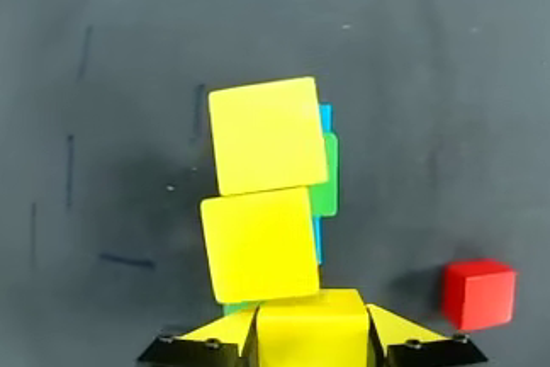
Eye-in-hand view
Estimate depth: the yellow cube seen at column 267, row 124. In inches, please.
3.9 in.
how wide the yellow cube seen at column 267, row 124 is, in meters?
0.030 m.
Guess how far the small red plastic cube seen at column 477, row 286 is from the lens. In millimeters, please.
158 mm.
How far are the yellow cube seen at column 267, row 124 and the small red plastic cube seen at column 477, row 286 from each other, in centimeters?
13.1 cm.
